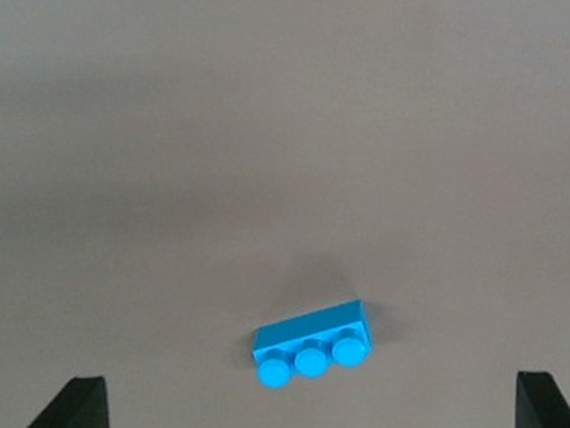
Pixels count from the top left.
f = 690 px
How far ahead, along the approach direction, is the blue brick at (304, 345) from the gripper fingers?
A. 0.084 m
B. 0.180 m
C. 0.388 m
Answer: C
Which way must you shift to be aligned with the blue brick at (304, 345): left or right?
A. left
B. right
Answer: A
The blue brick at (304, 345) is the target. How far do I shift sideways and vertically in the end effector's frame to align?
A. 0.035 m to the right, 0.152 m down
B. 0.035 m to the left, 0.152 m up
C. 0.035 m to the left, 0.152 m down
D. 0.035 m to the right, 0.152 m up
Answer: C
